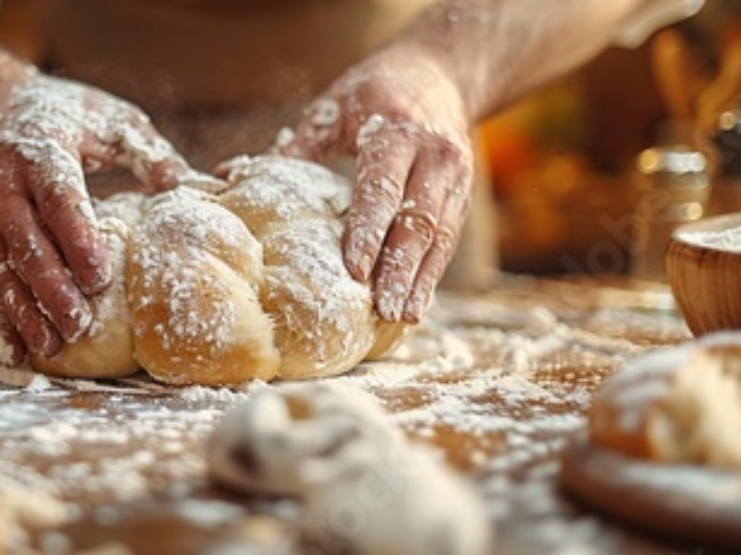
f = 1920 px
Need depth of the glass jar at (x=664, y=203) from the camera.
It's 158.3 cm away.

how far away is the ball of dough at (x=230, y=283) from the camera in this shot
Around 109.1 cm.

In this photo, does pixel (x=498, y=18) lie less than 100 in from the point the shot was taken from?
Yes

